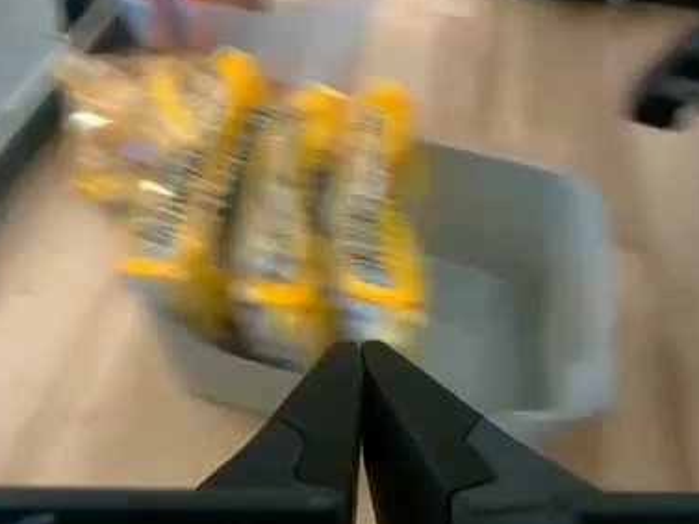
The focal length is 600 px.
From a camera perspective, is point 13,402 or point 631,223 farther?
point 631,223

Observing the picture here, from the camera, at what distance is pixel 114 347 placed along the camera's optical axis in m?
0.307

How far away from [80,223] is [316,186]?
0.599 ft

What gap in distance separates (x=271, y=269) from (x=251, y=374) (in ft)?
0.193

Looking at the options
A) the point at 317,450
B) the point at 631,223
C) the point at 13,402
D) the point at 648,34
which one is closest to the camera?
the point at 317,450

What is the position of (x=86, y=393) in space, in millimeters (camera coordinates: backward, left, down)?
(-289, 131, 65)

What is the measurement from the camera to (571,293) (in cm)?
29.0

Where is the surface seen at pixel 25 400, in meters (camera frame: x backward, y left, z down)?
(-0.283, 0.159, 0.068)

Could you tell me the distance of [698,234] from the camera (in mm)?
408

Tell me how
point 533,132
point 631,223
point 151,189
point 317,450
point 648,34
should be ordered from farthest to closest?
point 648,34 > point 533,132 > point 631,223 > point 151,189 > point 317,450

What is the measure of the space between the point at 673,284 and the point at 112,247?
13.41 inches

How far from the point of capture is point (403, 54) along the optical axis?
51.3cm

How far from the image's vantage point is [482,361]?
1.065 ft

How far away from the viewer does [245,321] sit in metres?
0.228

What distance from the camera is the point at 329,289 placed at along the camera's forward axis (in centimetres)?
22.3

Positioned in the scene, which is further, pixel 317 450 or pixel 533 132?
pixel 533 132

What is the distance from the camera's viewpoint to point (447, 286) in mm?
352

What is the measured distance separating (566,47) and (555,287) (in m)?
0.320

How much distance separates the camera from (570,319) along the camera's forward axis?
0.924ft

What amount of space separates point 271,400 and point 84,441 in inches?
3.63

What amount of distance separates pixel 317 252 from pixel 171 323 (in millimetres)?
64

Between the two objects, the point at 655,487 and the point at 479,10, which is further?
the point at 479,10

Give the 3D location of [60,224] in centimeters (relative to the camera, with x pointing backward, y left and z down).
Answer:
(-35.5, 17.7, -2.3)
